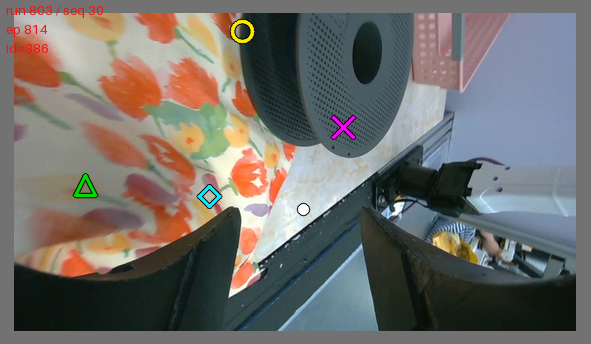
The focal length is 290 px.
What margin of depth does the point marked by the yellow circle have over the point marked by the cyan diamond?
Close to 3.3 centimeters.
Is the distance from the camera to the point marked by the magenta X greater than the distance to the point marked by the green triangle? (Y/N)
Y.
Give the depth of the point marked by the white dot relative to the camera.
It's 36.6 centimeters away.
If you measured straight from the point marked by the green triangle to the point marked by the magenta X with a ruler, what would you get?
That's roughly 19.9 centimeters.
